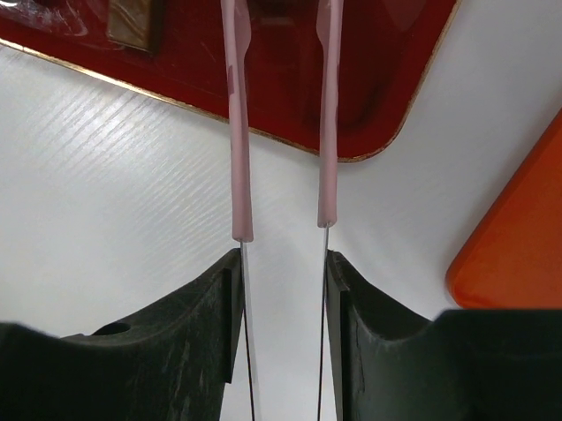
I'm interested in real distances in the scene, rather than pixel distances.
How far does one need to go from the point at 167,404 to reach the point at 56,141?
0.193 m

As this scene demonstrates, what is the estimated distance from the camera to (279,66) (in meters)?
0.197

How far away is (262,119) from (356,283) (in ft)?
0.418

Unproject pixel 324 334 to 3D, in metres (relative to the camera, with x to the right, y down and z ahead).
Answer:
(0.031, 0.089, 0.272)

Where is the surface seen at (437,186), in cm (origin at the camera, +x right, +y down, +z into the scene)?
(9.7, -1.5, 23.1)

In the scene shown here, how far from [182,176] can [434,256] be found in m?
0.169

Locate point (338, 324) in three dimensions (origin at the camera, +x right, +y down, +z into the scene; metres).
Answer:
(0.012, 0.024, 0.079)

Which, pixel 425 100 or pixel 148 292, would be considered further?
pixel 148 292

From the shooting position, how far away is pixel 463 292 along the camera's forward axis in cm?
26.1

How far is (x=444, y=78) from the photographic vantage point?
8.08 inches

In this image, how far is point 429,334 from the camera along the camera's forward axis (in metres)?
0.035

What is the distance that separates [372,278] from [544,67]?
0.160 metres

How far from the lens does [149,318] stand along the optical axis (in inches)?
3.26

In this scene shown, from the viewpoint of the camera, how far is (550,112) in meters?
0.215

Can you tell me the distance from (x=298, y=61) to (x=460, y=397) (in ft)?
0.624

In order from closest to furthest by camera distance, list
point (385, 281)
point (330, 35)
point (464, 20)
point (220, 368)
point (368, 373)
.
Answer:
point (368, 373) < point (220, 368) < point (330, 35) < point (464, 20) < point (385, 281)

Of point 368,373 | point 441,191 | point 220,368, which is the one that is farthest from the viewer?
point 441,191

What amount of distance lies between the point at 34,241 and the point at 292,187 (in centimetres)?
15.7

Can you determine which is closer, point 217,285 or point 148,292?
point 217,285

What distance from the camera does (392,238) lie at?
0.800ft

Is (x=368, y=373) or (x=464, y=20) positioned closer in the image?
(x=368, y=373)

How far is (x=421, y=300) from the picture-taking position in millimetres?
264

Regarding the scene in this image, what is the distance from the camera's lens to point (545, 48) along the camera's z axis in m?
0.201
